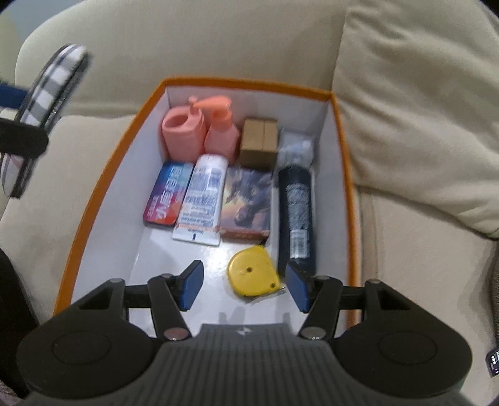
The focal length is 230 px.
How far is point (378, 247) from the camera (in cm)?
27.1
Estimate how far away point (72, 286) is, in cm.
16.0
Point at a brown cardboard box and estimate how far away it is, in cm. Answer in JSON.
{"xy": [259, 138], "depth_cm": 27.6}
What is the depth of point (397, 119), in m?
0.250
